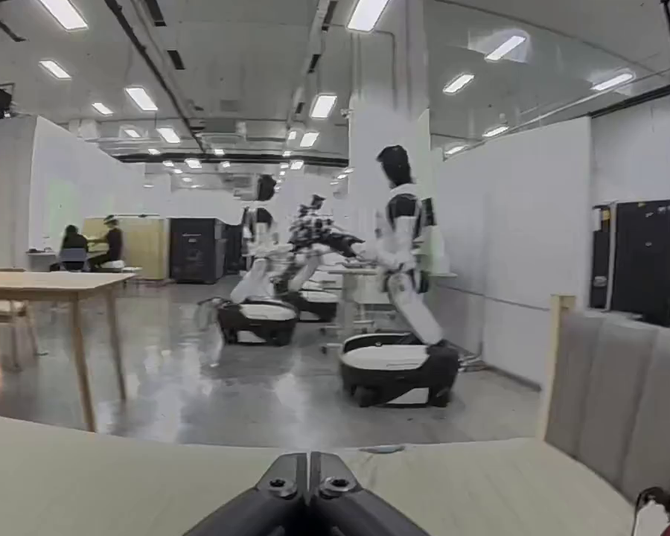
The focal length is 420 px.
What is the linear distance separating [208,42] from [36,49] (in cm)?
364.8

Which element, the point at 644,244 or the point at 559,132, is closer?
the point at 559,132

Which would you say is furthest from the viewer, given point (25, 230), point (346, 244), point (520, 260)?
point (25, 230)

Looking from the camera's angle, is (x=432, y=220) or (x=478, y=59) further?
(x=478, y=59)

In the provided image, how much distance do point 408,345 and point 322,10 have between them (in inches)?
187.76

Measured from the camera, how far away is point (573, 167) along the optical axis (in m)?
2.300

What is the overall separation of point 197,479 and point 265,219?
3.048m

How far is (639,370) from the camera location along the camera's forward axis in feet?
2.170

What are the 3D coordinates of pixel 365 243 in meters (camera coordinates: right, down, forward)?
(0.163, -0.134, 2.263)

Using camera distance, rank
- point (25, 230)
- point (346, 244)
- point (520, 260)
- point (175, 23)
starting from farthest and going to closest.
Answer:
point (175, 23) > point (25, 230) > point (520, 260) > point (346, 244)

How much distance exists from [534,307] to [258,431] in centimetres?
192.0

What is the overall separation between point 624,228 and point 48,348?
18.127ft

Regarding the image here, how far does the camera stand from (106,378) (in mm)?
2593

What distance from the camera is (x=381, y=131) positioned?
583.8 centimetres

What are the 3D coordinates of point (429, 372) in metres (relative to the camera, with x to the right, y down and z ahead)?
(0.545, 0.592, 2.324)

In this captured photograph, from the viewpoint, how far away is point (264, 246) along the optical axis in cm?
365.3

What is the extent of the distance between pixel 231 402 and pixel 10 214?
5.833 meters

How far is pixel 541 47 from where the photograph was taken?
6.763 meters

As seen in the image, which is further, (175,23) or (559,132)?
(175,23)

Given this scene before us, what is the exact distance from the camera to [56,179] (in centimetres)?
618.0

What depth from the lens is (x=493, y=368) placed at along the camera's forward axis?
3.037m

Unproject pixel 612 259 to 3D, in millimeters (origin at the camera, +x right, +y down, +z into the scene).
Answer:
(2814, -104, 3713)

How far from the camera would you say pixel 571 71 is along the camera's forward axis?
23.702ft
